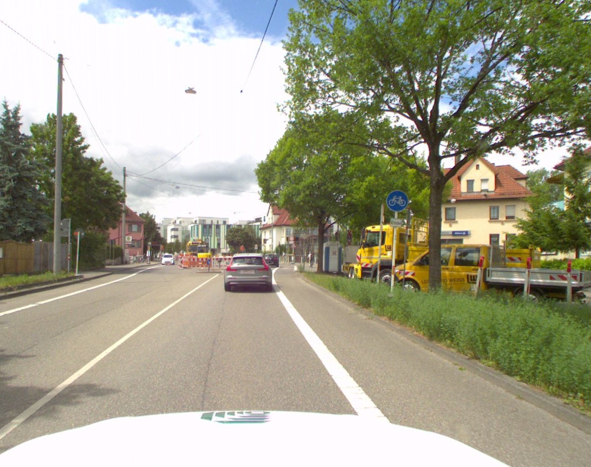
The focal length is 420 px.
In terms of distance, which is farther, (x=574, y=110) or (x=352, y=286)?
(x=352, y=286)

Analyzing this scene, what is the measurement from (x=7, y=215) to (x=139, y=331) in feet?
70.0

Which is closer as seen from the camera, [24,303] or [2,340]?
[2,340]

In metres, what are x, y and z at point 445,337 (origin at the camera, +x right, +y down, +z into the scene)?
(2.26, 1.61, 7.02)

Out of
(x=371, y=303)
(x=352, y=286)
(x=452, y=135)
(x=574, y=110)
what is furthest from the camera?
(x=352, y=286)

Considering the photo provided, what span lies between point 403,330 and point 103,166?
120 ft

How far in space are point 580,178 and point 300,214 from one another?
48.6 feet

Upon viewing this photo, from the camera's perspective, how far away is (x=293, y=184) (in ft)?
88.9

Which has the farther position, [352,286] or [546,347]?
[352,286]

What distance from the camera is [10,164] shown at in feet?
80.1

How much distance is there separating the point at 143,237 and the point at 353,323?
73125mm

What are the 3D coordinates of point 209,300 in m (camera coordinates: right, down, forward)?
(-2.78, 2.08, 12.96)

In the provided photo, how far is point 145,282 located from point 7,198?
36.6 feet

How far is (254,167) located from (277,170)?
2.16 metres

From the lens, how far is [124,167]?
5008cm

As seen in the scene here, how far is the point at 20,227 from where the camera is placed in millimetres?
23379

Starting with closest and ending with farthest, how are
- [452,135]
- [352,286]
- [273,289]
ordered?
[452,135] < [352,286] < [273,289]

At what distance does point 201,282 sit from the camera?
20.2 metres

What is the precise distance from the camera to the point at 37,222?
974 inches

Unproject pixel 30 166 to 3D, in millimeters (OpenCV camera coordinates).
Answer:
(-16677, -4145, 24527)

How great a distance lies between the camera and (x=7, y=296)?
507 inches

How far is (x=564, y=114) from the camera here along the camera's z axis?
20.7ft

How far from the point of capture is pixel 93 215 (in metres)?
30.2
